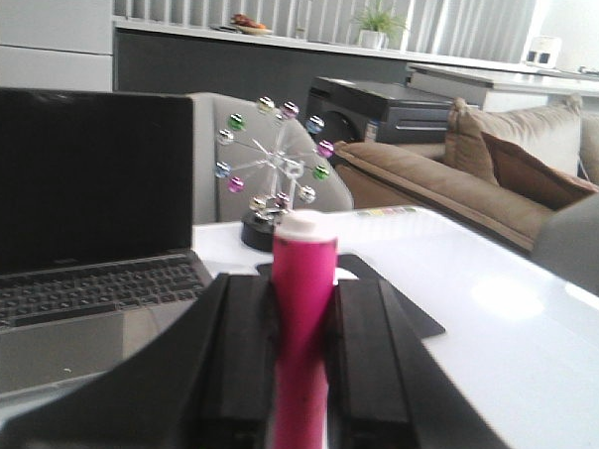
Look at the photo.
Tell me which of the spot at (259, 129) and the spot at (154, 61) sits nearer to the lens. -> The spot at (259, 129).
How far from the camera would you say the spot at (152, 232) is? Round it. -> 0.63 meters.
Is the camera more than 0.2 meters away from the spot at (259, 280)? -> Nope.
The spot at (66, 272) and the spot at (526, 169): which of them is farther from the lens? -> The spot at (526, 169).
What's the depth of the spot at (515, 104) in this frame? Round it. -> 2.12 meters.
